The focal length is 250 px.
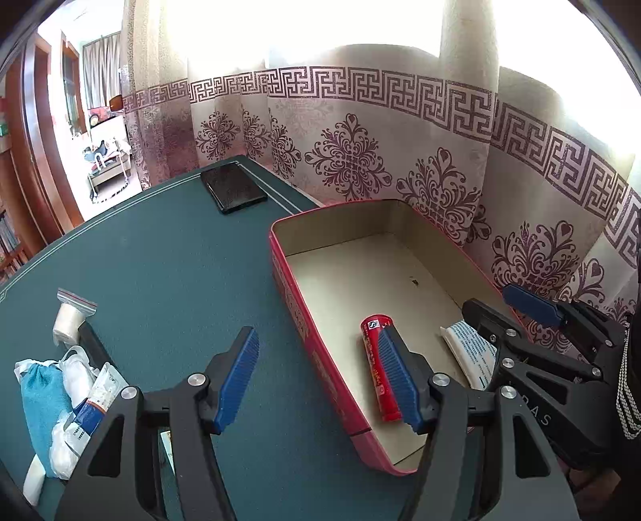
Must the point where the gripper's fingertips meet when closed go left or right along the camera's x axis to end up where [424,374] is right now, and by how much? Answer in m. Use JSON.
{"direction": "right", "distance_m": 0.039}

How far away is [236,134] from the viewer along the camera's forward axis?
1.669 ft

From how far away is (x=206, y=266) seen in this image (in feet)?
0.897

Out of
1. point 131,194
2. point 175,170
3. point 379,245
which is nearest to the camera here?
point 379,245

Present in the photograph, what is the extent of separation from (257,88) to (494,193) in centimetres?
42.7

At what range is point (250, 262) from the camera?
0.926 feet

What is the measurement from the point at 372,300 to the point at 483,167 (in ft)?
0.572

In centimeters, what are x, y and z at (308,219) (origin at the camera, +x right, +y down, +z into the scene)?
(-0.9, -5.1, 25.9)

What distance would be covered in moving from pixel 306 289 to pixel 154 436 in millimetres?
208

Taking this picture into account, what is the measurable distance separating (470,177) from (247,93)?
0.428 meters

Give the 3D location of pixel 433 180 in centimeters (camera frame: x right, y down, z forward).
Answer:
(12.2, -9.1, 22.6)

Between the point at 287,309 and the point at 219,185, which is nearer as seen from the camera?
the point at 287,309

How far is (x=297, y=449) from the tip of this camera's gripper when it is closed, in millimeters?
109

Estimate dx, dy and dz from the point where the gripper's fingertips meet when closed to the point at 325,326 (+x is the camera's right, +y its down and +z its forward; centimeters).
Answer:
(0.9, 2.1, 9.7)

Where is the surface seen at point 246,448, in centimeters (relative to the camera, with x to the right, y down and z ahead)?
(-5.5, 14.1, 14.9)

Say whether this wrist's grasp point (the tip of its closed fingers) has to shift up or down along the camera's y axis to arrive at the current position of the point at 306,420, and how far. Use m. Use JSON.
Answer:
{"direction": "down", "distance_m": 0.087}

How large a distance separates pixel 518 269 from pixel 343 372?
196mm

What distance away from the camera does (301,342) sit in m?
0.218

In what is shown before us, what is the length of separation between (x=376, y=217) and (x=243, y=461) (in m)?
0.298

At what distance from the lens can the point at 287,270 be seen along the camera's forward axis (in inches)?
7.92

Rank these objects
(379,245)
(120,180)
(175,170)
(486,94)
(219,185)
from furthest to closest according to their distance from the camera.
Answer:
1. (120,180)
2. (175,170)
3. (219,185)
4. (379,245)
5. (486,94)

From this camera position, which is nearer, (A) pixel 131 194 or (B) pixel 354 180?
(B) pixel 354 180

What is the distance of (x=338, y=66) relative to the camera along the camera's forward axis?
0.243 m

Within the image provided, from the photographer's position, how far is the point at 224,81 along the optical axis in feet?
1.281

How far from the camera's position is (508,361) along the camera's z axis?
8.2cm

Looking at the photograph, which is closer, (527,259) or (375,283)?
(527,259)

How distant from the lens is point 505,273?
19.9 cm
